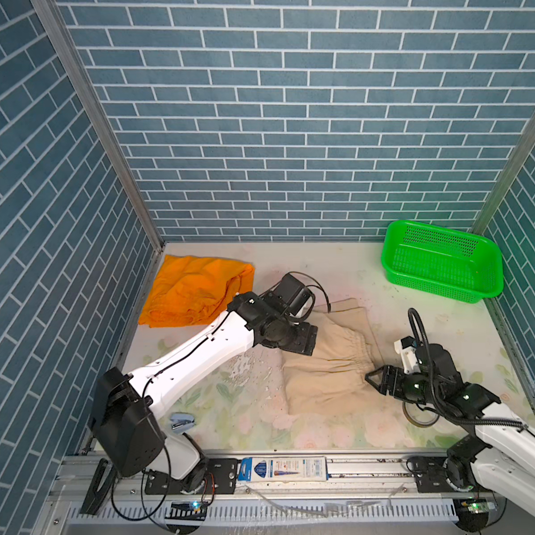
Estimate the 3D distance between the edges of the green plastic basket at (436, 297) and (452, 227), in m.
0.285
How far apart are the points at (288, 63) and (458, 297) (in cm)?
83.7
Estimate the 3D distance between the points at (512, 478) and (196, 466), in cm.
58.1
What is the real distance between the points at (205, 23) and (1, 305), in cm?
73.2
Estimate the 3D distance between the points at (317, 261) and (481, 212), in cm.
61.1
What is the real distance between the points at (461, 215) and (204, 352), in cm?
106.0
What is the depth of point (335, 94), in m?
0.875
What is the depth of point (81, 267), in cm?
84.7
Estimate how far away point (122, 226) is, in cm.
106.3
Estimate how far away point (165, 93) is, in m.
0.877
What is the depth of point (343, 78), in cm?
84.1
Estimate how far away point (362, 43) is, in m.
0.781
